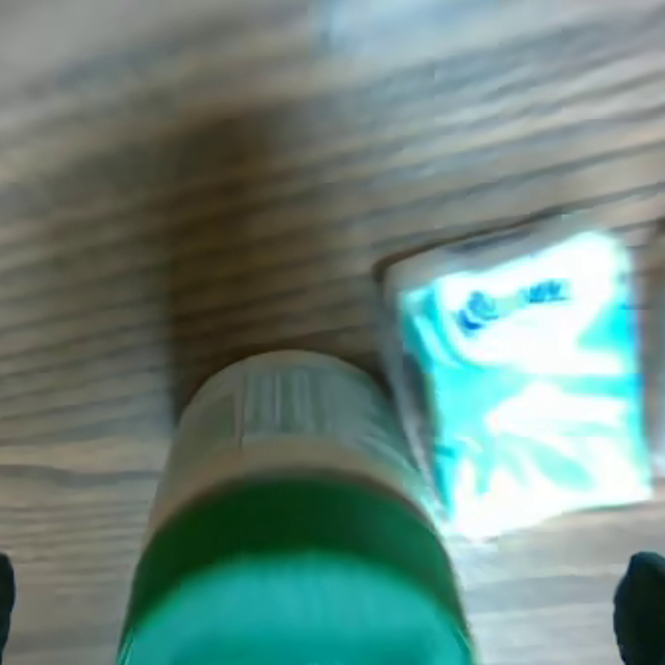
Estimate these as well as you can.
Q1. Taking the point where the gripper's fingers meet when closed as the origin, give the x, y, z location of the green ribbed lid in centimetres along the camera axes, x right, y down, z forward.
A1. [-0.1, 0.9, 1.2]

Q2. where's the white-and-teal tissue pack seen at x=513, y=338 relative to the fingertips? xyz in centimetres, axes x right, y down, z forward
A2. [4.8, -3.7, 5.5]

